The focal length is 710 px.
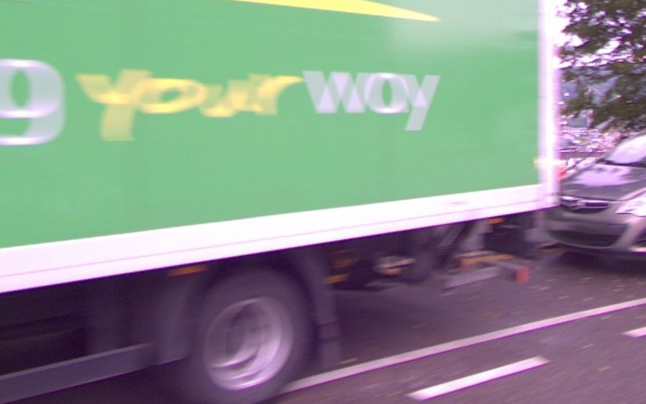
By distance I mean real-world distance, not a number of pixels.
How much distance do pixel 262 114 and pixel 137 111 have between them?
0.64 metres

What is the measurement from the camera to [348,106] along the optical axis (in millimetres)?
3760

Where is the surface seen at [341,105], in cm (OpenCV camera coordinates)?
(10, -49, 375)

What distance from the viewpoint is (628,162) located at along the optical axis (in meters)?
7.51

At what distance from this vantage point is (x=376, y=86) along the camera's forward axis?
3.89 meters

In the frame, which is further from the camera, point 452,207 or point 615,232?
point 615,232

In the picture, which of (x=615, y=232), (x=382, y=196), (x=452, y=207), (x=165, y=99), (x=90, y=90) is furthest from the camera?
(x=615, y=232)

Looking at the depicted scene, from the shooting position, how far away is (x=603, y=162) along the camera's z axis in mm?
7779

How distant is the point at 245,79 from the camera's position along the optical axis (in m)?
3.38

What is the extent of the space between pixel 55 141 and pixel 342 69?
152 centimetres

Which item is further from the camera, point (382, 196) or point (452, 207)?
point (452, 207)

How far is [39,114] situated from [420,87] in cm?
214

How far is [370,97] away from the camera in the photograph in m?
3.86

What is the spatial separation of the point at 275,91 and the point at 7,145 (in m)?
1.27

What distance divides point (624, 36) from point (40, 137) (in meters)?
15.4

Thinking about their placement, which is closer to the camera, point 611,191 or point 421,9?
point 421,9

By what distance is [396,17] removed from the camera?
394 centimetres

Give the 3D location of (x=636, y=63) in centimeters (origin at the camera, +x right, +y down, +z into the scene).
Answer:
(748, -318, 1665)

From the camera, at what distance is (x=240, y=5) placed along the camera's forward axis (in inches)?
130

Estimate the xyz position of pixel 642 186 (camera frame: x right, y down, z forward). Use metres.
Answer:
(3.11, -0.15, 6.90)

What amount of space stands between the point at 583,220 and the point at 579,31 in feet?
37.2

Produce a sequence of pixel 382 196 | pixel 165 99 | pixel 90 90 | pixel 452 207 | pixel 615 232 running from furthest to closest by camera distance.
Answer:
pixel 615 232, pixel 452 207, pixel 382 196, pixel 165 99, pixel 90 90

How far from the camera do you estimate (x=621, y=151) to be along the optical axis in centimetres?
832
